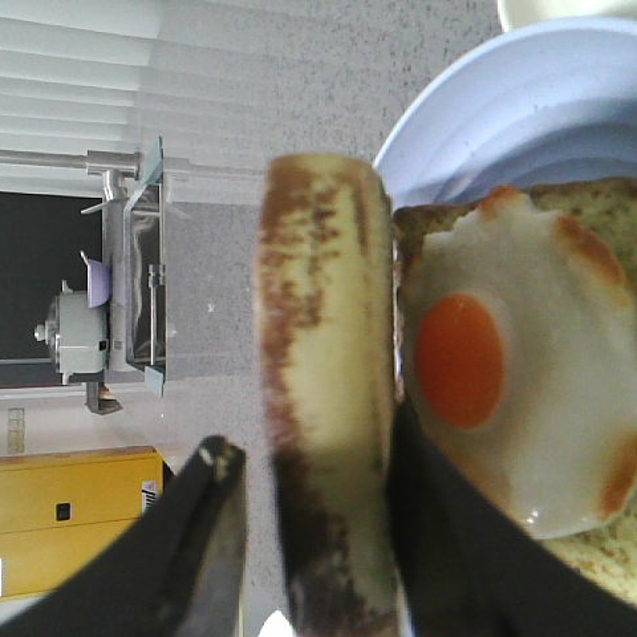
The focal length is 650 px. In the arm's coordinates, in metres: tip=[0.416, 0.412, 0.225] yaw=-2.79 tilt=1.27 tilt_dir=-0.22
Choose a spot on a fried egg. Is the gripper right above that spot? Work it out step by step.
Fried egg: at (528, 386)
Spot straight below the gripper: (621, 468)
Gap right in the picture ≈ -0.022 m
Gap up in the picture ≈ 0.018 m
Picture right, in the arm's axes = (cos(yaw), sin(yaw)) = (cos(-2.79), sin(-2.79)) = (-0.939, -0.344)
Picture up, in the arm's axes = (-sin(yaw), cos(yaw)) = (0.344, -0.939)
Move = gap right * picture right + gap up * picture up = -0.022 * (-0.939, -0.344) + 0.018 * (0.344, -0.939) = (0.027, -0.009) m
Target = tip + move = (0.416, 0.412) + (0.027, -0.009) = (0.443, 0.403) m
Distance to move = sqrt(0.027^2 + (-0.009)^2) = 0.028 m
Lined up (within 0.02 m)? 0.028 >= 0.02, so no
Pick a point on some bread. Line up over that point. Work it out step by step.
Bread: at (325, 386)
Spot straight below the gripper: (621, 468)
Gap right in the picture ≈ 0.018 m (measured in the arm's xy plane; from this camera angle, the point appears left of the landing spot)
Gap up in the picture ≈ 0.016 m
Picture right, in the arm's axes = (cos(yaw), sin(yaw)) = (cos(-2.79), sin(-2.79)) = (-0.939, -0.344)
Picture up, in the arm's axes = (-sin(yaw), cos(yaw)) = (0.344, -0.939)
Move = gap right * picture right + gap up * picture up = 0.018 * (-0.939, -0.344) + 0.016 * (0.344, -0.939) = (-0.011, -0.021) m
Target = tip + move = (0.416, 0.412) + (-0.011, -0.021) = (0.405, 0.391) m
Distance to move = sqrt((-0.011)^2 + (-0.021)^2) = 0.024 m
Lined up to begin with (within 0.02 m)? 0.024 >= 0.02, so no
